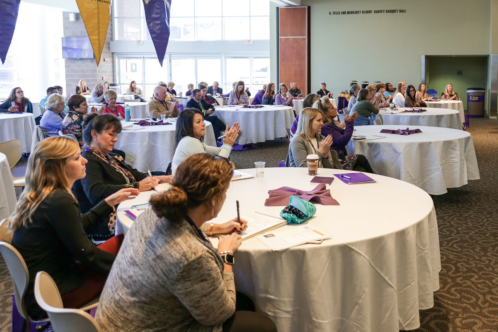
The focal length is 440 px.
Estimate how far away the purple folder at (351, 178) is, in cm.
315.6
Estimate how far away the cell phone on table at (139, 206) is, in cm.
258.4
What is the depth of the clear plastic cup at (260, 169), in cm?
332.6
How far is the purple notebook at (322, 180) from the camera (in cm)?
315.4
